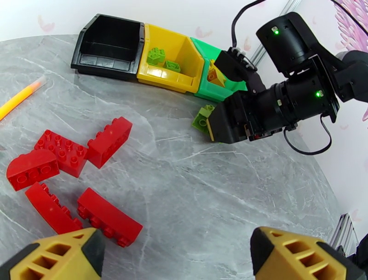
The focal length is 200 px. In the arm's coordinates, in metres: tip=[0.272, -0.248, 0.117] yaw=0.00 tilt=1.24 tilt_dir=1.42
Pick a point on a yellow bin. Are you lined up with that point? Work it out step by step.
Yellow bin: pixel (160, 78)
Where the gripper would land if lowered straight down: (135, 259)
Offset right in the picture ≈ -0.001 m
Offset up in the picture ≈ 0.283 m
Picture right, in the arm's axes = (cos(yaw), sin(yaw)) = (cos(0.00), sin(0.00)) = (1.000, 0.000)
Picture up, in the arm's axes = (-sin(yaw), cos(yaw)) = (0.000, 1.000)
Move = offset right · picture right + offset up · picture up = -0.001 · (1.000, 0.000) + 0.283 · (0.000, 1.000) = (-0.001, 0.283) m
Goal = tip + move = (0.272, -0.248) + (-0.001, 0.283) = (0.271, 0.035) m
Distance to move = √((-0.001)² + 0.283²) = 0.283 m
Lined up (within 0.02 m)? 0.283 ≥ 0.02, so no
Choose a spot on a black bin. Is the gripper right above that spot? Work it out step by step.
Black bin: pixel (103, 64)
Where the gripper would land if lowered straight down: (135, 259)
Offset right in the picture ≈ -0.106 m
Offset up in the picture ≈ 0.270 m
Picture right, in the arm's axes = (cos(yaw), sin(yaw)) = (cos(0.00), sin(0.00)) = (1.000, 0.000)
Picture up, in the arm's axes = (-sin(yaw), cos(yaw)) = (0.000, 1.000)
Move = offset right · picture right + offset up · picture up = -0.106 · (1.000, 0.000) + 0.270 · (0.000, 1.000) = (-0.106, 0.270) m
Goal = tip + move = (0.272, -0.248) + (-0.106, 0.270) = (0.166, 0.022) m
Distance to move = √((-0.106)² + 0.270²) = 0.290 m
Lined up (within 0.02 m)? 0.290 ≥ 0.02, so no
